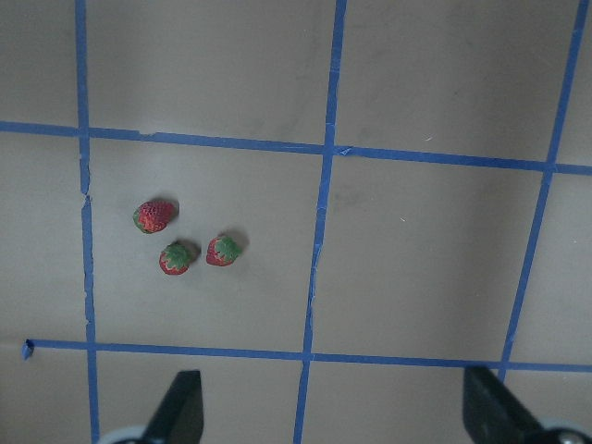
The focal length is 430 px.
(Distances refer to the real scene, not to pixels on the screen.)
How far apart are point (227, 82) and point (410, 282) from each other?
0.28 m

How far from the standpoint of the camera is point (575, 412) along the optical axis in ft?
1.74

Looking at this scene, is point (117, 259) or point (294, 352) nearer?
point (117, 259)

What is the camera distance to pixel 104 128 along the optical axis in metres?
0.42

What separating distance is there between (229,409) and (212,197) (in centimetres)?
25.5

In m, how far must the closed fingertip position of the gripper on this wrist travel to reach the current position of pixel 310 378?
0.36

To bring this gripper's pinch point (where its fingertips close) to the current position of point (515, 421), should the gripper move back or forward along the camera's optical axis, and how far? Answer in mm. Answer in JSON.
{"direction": "back", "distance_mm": 49}

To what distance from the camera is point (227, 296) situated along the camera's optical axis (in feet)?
1.55

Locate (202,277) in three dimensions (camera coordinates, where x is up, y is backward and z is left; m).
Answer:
(-0.059, -0.465, 0.103)

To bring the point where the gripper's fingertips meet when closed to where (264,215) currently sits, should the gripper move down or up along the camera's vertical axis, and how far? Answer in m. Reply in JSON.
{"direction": "up", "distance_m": 0.065}

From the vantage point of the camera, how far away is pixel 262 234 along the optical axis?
455 mm

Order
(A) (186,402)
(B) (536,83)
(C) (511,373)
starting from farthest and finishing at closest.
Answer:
(C) (511,373) > (B) (536,83) > (A) (186,402)

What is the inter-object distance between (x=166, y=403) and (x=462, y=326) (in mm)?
440

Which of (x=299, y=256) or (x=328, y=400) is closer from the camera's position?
(x=299, y=256)

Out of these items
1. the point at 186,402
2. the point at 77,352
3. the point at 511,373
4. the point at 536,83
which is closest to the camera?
the point at 186,402

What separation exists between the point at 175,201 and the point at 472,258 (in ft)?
1.07

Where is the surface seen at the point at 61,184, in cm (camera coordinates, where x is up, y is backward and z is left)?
(3.9, -43.2, 23.8)

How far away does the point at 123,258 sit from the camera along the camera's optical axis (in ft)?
1.49

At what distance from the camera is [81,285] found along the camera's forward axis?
46.0cm

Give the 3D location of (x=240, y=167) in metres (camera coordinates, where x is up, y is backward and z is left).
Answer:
(0.056, -0.436, 0.058)

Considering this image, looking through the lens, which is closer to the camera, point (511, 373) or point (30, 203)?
point (30, 203)

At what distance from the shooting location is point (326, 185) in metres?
0.45

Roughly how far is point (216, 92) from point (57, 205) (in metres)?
0.20

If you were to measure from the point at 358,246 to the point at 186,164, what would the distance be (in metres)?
0.20

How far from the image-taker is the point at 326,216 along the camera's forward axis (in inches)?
17.85

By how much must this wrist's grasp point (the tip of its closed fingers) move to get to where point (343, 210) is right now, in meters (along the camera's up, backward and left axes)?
(0.071, -0.292, -0.036)

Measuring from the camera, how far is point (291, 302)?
1.564ft
